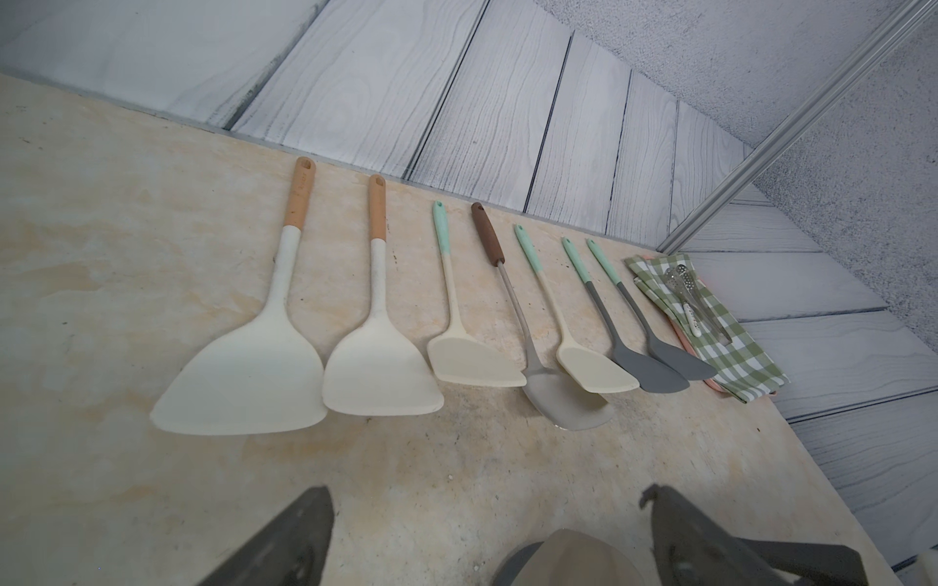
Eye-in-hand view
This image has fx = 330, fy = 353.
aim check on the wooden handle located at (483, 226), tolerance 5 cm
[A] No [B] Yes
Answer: B
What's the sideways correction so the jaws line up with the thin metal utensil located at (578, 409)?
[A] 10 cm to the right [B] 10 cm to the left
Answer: A
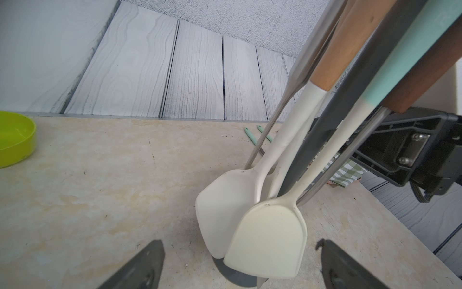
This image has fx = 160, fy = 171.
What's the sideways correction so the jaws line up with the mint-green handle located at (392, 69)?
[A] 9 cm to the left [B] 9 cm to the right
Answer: B
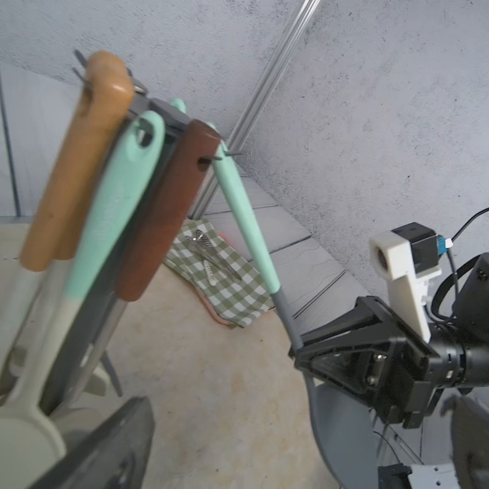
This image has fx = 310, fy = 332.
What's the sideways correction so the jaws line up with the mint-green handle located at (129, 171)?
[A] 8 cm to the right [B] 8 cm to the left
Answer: B
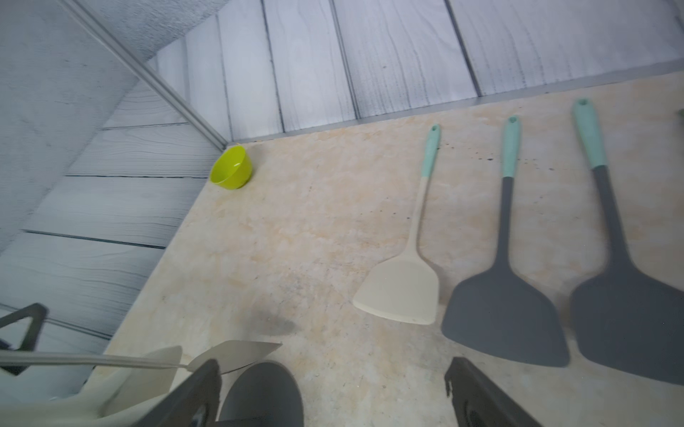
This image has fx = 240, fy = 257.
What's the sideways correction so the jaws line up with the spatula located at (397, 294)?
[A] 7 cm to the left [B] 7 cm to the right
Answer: B
